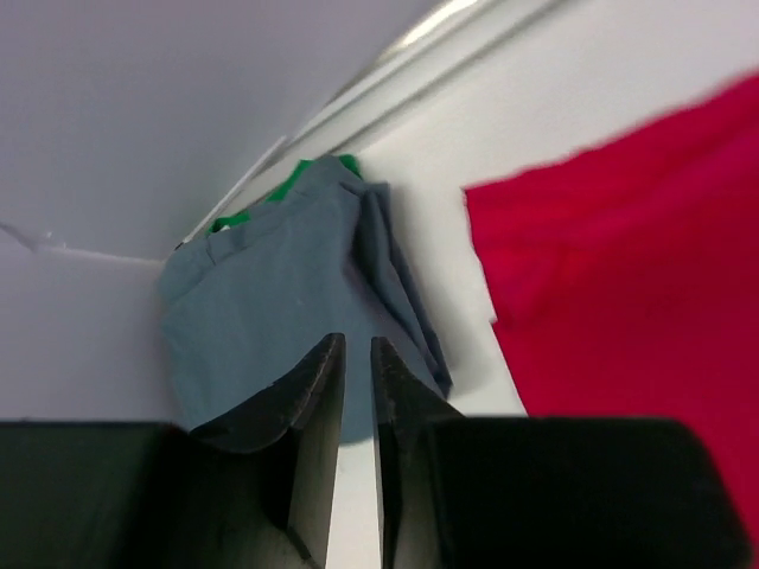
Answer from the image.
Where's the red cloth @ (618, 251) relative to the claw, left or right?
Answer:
right
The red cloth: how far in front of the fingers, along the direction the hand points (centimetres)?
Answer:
12.7
